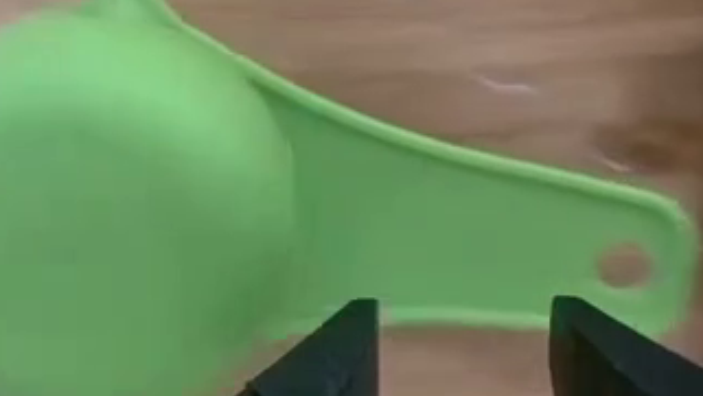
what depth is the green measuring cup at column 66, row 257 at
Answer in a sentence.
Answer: The distance from the camera to the green measuring cup at column 66, row 257 is 10.9 centimetres.
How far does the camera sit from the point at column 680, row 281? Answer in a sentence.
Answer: The estimated depth of the point at column 680, row 281 from the camera is 14.2 centimetres.
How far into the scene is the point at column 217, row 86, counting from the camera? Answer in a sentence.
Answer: By my estimate, the point at column 217, row 86 is 11.5 centimetres from the camera.
